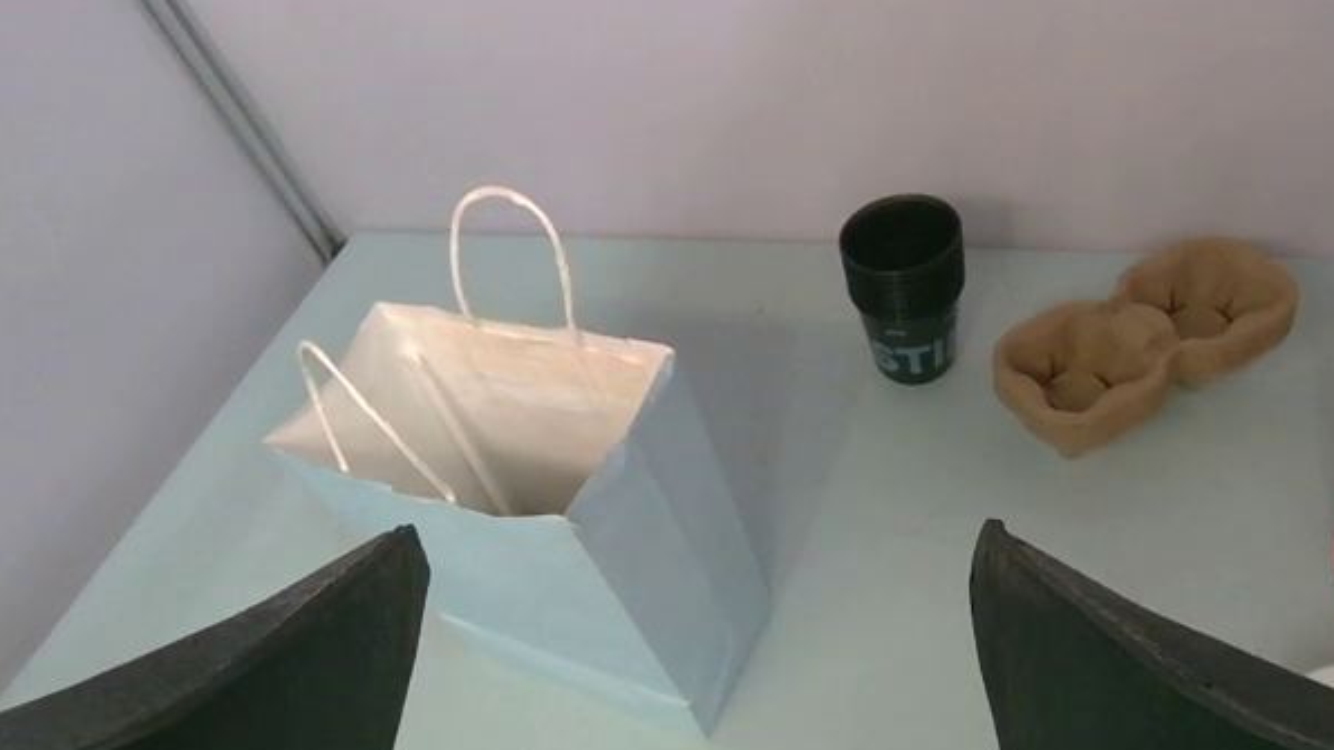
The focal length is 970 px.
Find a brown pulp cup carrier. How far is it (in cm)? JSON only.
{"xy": [1194, 319], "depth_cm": 72.6}
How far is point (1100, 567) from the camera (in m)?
0.654
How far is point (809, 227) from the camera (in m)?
0.927
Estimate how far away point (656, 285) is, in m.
0.954
